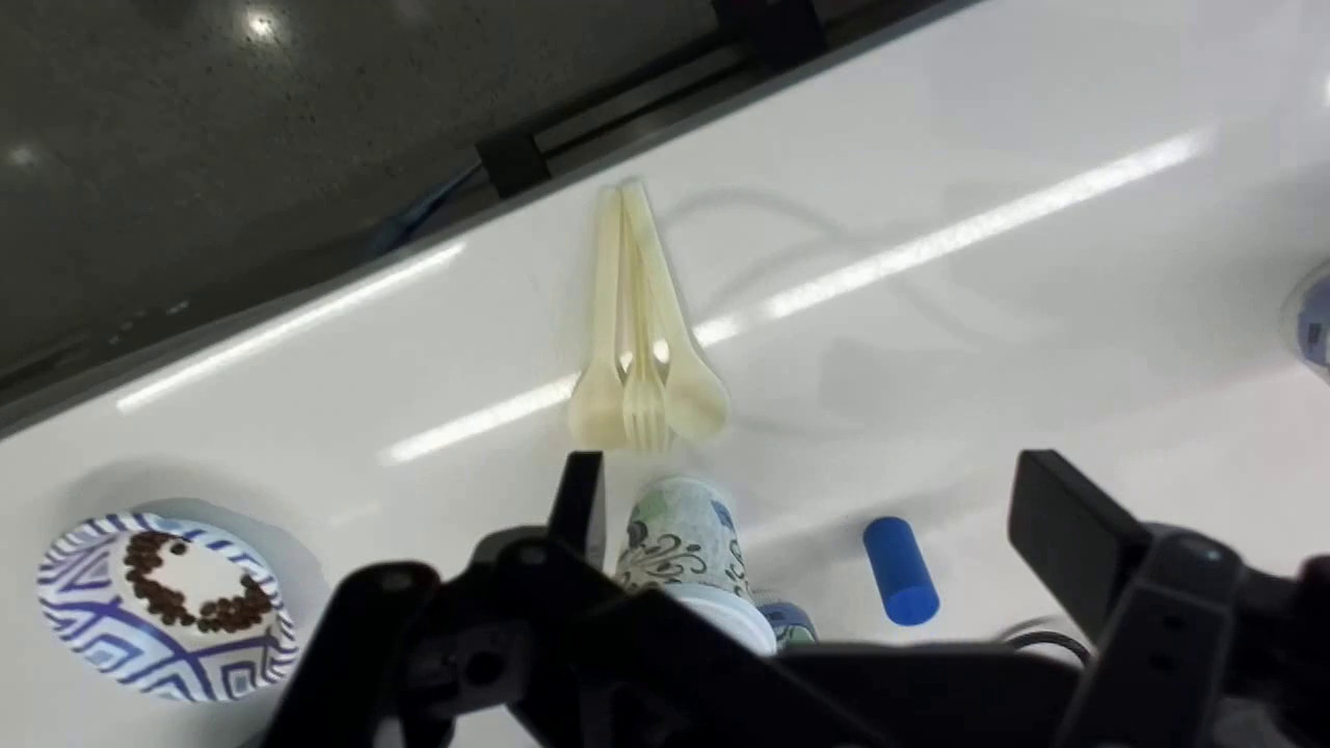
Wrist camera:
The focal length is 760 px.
Hey, how wide's the blue cylinder @ (907, 590) (cm)? Return JSON.
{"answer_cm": 2.8}

Length of the blue cylinder @ (907, 590) (cm)? Return JSON.
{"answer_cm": 6.5}

How far from the camera would you say the blue cylinder @ (907, 590) is (cm)? Return JSON.
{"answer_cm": 40.8}

